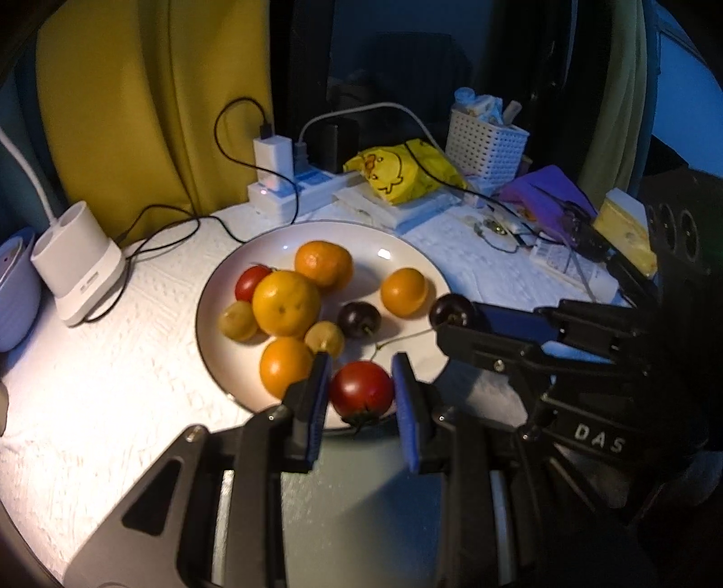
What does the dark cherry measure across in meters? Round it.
0.03 m

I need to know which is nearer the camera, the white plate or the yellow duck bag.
the white plate

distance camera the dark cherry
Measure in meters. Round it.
0.17 m

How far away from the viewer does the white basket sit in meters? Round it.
0.32 m

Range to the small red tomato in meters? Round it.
0.18 m

